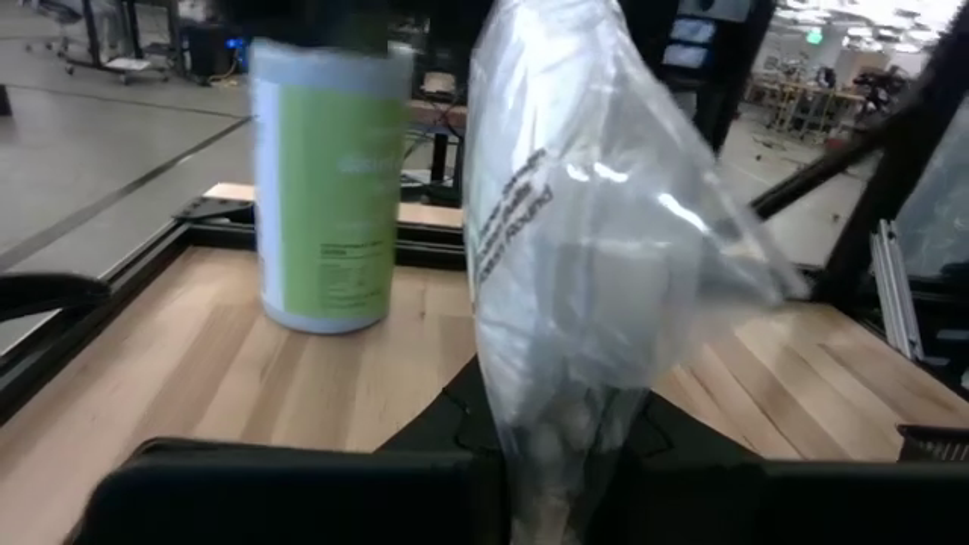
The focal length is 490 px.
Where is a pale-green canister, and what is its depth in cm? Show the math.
Position in the image: (323, 191)
Opposite edges: (313, 332), (332, 50)
Size in the image = sqrt((332 - 313)**2 + (332 - 50)**2) = 283 px
Physical size ~ 20.7 cm
Depth = focal length * physical size / size in the image = 490 * 20.7 / 283 = 35.8 cm
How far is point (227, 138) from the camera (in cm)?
379.8
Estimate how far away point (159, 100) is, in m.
4.373
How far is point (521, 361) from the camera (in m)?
0.062
